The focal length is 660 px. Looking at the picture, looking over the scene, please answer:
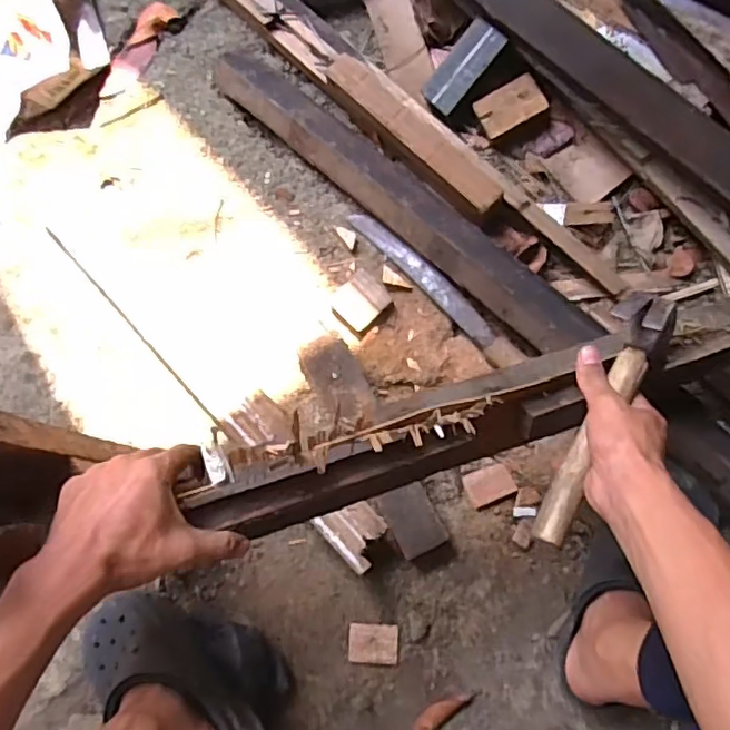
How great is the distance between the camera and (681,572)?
0.387m

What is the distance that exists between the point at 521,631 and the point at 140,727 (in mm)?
410

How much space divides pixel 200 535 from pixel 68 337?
19.05 inches

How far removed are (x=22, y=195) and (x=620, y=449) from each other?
832mm

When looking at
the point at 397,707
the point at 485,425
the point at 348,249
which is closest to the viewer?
the point at 485,425

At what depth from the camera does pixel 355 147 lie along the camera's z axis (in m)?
0.830

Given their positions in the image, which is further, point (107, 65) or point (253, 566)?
point (107, 65)

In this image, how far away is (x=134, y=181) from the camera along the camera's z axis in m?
0.904

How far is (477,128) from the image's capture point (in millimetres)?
864

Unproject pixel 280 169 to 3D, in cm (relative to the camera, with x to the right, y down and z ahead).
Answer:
(-11.3, -26.3, 89.1)

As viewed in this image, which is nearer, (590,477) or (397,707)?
(590,477)

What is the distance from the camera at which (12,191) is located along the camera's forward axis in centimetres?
90.6

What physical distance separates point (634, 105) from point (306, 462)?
0.582 metres

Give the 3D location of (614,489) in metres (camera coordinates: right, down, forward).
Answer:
(0.175, 0.087, 0.461)

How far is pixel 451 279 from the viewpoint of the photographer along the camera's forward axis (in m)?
0.813

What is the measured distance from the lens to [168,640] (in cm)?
68.6

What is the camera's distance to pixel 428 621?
2.503ft

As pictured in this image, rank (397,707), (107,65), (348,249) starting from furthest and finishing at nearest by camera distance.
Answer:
(107,65)
(348,249)
(397,707)

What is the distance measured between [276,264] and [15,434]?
45.4 cm

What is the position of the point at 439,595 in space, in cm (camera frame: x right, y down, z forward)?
(8.6, 27.0, 77.1)

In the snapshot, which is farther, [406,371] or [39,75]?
[39,75]

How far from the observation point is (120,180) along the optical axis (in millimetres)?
904

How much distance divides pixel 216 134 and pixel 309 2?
224 millimetres
